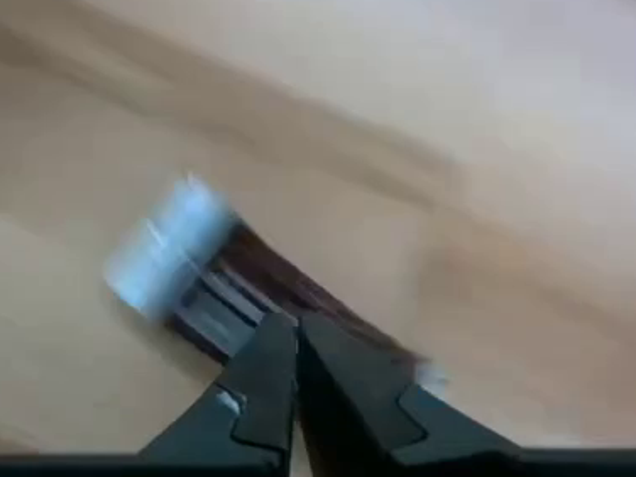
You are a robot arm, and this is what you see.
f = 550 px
What distance is the point at [400, 423] from the camera at? About 6.5 cm.
From the camera, how far is the point at [36, 36]? About 13.1 cm.
Distance from camera to the dark silver-ended sweet @ [205, 278]: does it exceed 8 cm? Reply YES or NO. YES.
Is the point at [164, 467] nearer than 7 cm to the camera or not? Reply YES or NO. YES.
What's the distance to the point at [198, 261] from the camera position? About 12.6 cm.
From the camera, how far is the point at [12, 442]? About 11.4 cm.
